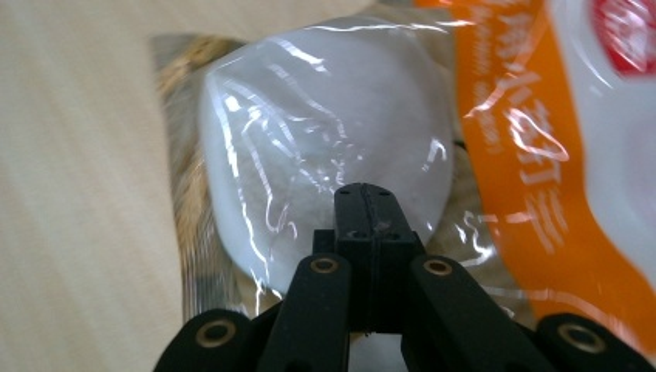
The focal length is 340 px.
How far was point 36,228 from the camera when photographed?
13.0 cm

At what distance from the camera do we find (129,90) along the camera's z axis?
0.485 ft

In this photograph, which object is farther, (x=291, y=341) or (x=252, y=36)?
(x=252, y=36)

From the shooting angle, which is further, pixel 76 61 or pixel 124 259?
pixel 76 61

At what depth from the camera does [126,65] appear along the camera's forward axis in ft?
0.496

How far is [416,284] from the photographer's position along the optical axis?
0.067m

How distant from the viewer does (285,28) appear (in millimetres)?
158

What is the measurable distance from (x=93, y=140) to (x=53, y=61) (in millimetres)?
47

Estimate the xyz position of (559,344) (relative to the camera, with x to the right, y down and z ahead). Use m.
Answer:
(0.036, 0.024, 0.052)

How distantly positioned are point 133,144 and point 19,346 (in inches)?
3.22

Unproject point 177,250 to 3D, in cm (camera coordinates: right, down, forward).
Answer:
(-5.4, 2.3, 12.0)

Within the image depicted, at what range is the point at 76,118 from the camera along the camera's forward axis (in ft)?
0.471

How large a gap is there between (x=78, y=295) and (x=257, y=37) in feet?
0.423

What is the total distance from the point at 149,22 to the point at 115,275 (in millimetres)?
116

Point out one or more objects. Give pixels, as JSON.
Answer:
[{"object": "bag", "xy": [310, 132]}]

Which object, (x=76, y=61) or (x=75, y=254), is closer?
(x=75, y=254)

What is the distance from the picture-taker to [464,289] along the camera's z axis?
0.209ft

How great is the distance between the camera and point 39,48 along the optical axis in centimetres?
15.4
